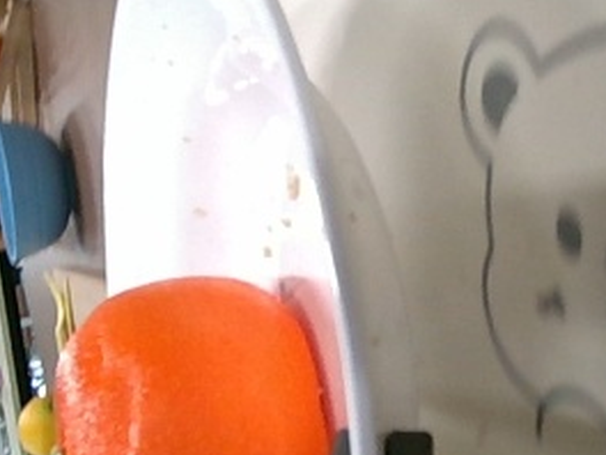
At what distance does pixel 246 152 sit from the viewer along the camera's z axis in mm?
254

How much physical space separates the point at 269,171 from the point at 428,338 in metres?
0.071

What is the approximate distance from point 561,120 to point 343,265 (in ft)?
0.259

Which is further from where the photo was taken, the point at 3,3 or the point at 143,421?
the point at 3,3

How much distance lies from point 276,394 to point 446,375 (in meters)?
0.078

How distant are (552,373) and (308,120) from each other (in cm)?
10.2

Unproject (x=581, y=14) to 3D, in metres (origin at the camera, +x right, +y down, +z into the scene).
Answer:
(0.059, -0.045, 0.181)

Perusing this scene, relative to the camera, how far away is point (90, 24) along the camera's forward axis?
0.677 meters

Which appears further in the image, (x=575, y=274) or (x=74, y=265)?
(x=74, y=265)

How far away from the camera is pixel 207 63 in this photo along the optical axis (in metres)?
0.250

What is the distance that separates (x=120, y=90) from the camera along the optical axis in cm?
27.9

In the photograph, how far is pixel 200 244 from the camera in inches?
11.16

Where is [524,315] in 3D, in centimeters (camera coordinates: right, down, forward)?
(5.5, 2.2, 21.9)

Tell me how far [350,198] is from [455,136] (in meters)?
0.081

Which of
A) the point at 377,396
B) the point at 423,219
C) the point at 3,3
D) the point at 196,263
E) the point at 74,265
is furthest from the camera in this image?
the point at 3,3

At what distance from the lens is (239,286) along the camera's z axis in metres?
0.219

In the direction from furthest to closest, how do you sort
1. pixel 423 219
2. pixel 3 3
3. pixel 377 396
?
pixel 3 3 > pixel 423 219 > pixel 377 396

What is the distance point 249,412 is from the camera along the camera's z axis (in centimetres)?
19.5

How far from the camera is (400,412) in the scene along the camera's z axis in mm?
157

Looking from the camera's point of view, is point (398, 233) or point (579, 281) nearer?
point (579, 281)

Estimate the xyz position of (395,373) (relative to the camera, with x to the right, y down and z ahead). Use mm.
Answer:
(17, 26, 158)

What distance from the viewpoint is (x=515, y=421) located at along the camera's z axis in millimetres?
230

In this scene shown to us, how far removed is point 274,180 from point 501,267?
0.065 m
